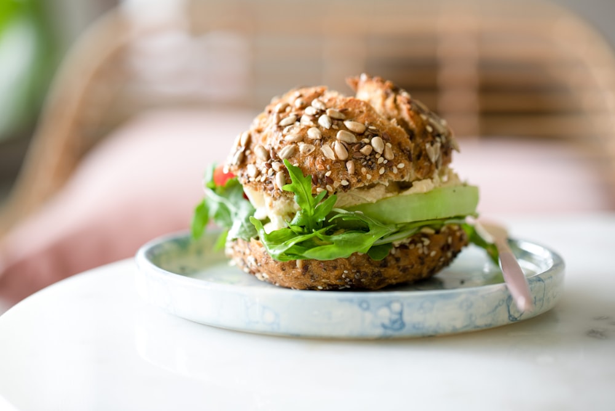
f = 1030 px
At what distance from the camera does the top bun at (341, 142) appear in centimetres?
Around 48.3 centimetres

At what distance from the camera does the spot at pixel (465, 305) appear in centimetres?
Around 43.8 centimetres

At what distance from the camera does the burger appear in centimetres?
Around 48.4 centimetres

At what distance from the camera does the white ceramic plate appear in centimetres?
Around 43.3 centimetres

